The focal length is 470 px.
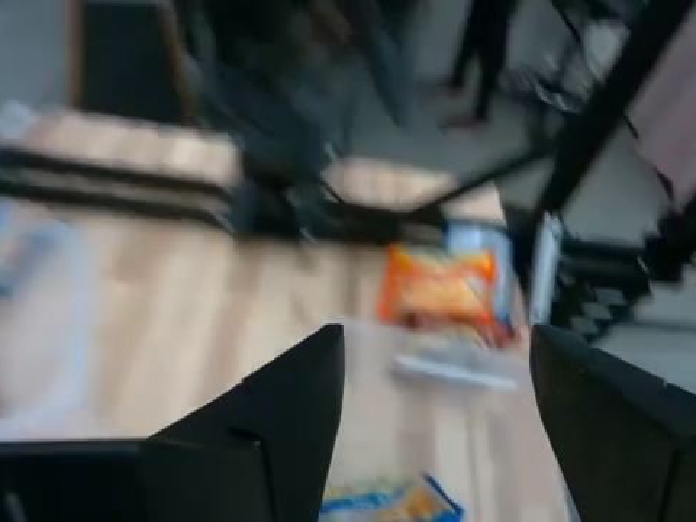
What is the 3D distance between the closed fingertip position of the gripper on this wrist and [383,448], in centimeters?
42.7

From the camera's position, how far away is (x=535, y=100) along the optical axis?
271.3cm

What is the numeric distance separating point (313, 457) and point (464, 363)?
0.352 m

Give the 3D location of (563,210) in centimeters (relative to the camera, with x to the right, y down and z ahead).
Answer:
(29.0, -6.7, 60.6)

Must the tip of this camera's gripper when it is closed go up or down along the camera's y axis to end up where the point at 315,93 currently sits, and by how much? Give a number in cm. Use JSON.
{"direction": "up", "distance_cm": 13.5}

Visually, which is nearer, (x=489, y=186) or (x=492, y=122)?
(x=489, y=186)

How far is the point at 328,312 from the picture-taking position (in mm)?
598

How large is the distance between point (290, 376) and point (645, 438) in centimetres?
5.4

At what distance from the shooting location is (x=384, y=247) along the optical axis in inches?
26.50

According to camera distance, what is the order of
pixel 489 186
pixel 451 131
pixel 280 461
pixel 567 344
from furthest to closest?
1. pixel 451 131
2. pixel 489 186
3. pixel 567 344
4. pixel 280 461

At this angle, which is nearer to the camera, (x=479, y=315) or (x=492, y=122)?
(x=479, y=315)

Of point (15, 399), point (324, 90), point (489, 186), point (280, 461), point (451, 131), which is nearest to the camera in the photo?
point (280, 461)

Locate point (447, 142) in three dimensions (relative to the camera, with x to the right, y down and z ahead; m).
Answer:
(0.515, -0.608, 2.385)

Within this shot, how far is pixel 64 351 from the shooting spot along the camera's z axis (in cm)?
52.8

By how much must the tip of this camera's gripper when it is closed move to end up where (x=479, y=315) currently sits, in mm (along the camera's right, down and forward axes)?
(133, 44, 429)

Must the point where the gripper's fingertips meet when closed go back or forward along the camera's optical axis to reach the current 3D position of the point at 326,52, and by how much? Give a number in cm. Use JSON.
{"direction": "forward", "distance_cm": 18.6}

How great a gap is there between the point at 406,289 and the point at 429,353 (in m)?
0.162

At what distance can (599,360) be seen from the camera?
81 mm

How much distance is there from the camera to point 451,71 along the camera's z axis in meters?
2.871

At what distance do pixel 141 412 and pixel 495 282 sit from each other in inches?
16.43

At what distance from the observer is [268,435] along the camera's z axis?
0.062 metres

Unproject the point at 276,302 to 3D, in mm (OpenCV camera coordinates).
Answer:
(-88, 52, 600)

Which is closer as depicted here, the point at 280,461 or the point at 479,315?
the point at 280,461

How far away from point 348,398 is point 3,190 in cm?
50.6

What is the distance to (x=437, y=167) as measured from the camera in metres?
2.227

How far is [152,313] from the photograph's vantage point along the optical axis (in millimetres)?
570

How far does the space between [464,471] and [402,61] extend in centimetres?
41.3
